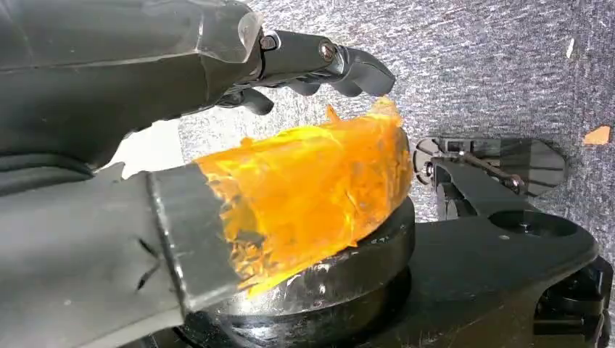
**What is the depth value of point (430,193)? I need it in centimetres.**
39.6 cm.

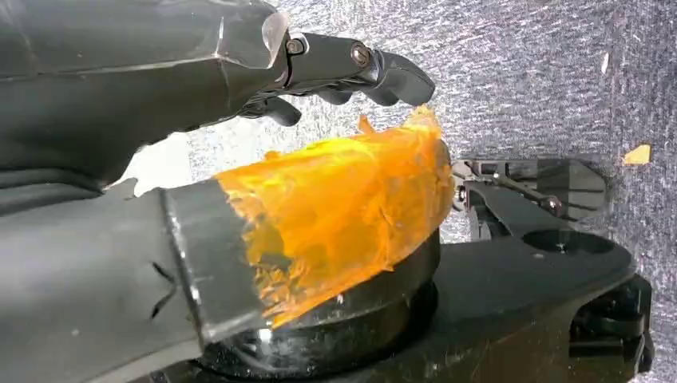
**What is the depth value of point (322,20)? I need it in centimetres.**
47.0 cm.

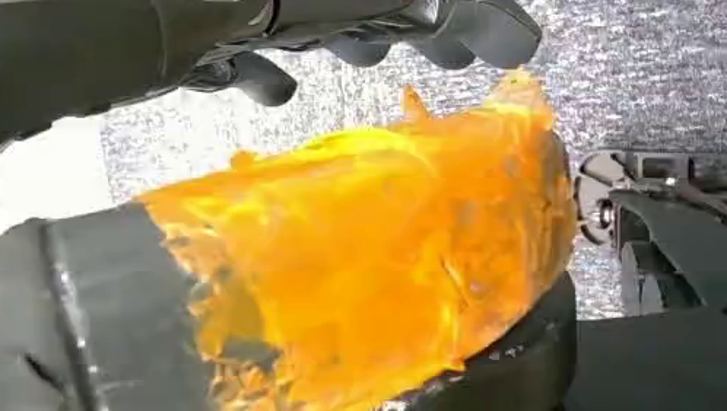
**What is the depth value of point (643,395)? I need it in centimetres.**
12.4 cm.

